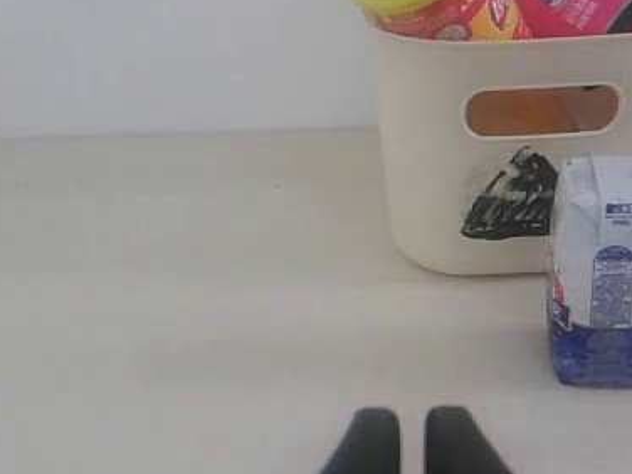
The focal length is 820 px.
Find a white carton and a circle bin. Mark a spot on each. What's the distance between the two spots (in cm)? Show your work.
White carton: at (610, 207), depth ~ 34.6 cm
Circle bin: at (469, 190), depth ~ 44.7 cm
Difference across the image ~ 5.5 cm
Depth difference = 44.7 - 34.6 = 10.1 cm
Straight-line distance = sqrt(difference across the image**2 + depth difference**2) = sqrt(5.5**2 + 10.1**2) = 11.5 cm
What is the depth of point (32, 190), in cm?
61.3
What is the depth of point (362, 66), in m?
0.660
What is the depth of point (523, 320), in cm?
45.3
